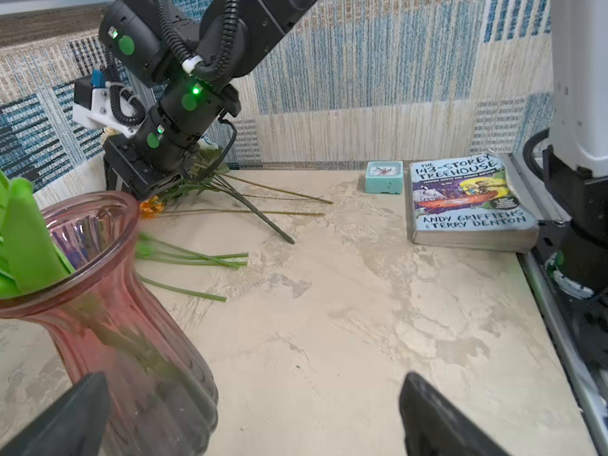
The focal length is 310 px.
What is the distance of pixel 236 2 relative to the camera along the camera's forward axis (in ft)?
0.760

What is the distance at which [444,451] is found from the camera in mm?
87

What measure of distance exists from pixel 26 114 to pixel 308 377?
61.4cm

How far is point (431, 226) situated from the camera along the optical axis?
458 millimetres

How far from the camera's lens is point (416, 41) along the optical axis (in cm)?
55.6

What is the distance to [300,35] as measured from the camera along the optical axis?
584 millimetres

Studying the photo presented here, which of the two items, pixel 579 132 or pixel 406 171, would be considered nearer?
pixel 579 132

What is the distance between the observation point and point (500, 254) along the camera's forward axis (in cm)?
43.9

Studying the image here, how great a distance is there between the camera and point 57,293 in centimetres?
13.3

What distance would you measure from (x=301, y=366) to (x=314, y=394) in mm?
30

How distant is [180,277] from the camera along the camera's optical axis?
447 mm

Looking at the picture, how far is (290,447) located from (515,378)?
20.8cm

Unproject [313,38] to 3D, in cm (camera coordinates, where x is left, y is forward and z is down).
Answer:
(-1.5, 58.3, -33.6)

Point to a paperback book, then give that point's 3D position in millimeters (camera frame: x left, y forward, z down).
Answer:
(466, 200), at (-227, 491, -38)

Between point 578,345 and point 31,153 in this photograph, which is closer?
point 578,345

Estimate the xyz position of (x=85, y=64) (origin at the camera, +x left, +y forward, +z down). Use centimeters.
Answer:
(45.9, 56.8, -32.2)

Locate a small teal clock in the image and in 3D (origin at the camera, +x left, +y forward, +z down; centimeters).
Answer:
(384, 176), at (-13.3, 56.6, -8.5)

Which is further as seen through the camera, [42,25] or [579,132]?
[42,25]

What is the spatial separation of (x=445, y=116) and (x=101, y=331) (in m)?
0.641
